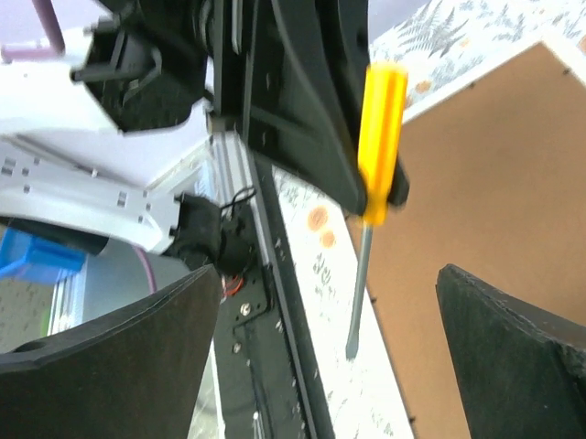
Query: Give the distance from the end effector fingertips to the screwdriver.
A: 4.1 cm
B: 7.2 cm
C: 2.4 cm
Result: B
